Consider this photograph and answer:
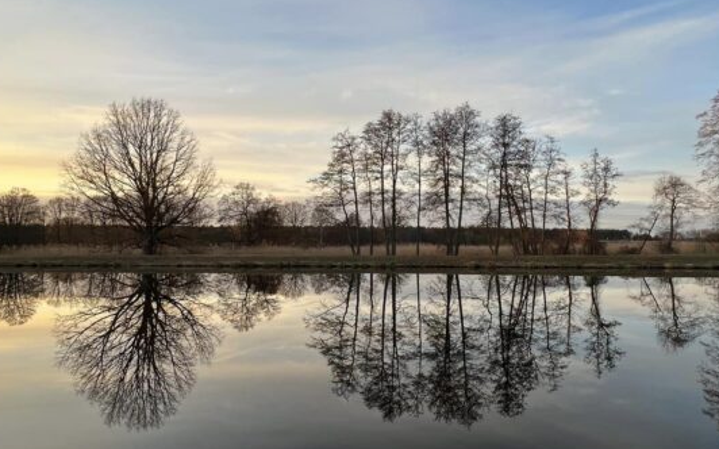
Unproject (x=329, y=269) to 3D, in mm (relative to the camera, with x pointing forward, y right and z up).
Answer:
(41880, -2051, -3189)

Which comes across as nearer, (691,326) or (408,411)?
(408,411)

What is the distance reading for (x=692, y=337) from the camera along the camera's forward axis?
1421 cm

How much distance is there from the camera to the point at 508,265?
41.1m

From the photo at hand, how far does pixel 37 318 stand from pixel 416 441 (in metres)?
16.6

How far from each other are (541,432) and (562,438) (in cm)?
31

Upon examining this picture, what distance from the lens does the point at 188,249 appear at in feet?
209

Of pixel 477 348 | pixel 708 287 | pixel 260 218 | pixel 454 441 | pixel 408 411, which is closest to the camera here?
pixel 454 441

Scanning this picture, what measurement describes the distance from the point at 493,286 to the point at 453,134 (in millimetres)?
25129

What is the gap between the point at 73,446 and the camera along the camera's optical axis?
25.6 ft

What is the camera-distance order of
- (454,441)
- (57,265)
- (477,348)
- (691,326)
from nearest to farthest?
(454,441) → (477,348) → (691,326) → (57,265)

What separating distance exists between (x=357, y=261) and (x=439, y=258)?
605 cm

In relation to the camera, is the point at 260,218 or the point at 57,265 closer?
the point at 57,265

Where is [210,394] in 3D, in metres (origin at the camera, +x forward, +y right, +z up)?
(10.17, -2.49, -2.86)

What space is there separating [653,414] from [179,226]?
166ft

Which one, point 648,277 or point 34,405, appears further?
point 648,277

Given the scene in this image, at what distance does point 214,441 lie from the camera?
779cm

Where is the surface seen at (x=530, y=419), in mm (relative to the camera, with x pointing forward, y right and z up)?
(8200, 2413, -2750)

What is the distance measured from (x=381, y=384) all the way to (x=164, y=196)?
44528 millimetres

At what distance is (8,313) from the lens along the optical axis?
21262 mm

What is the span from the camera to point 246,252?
5923cm

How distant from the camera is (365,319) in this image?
18.3 metres

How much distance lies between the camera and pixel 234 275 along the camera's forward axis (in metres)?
37.6
